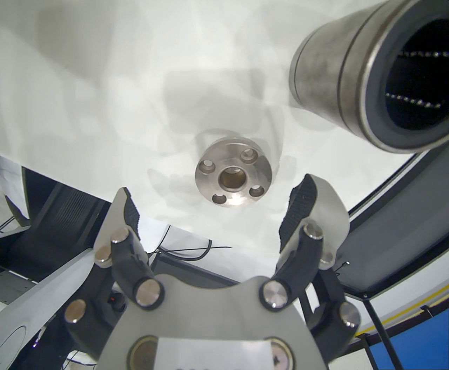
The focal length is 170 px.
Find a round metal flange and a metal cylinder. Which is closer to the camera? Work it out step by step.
Round metal flange: at (233, 182), depth ≈ 12.0 cm
Metal cylinder: at (350, 81), depth ≈ 4.8 cm
Compare the depths: 4.8 < 12.0
Closer to the camera: metal cylinder
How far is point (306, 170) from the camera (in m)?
0.137
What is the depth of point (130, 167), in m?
0.150
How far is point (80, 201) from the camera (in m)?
0.528
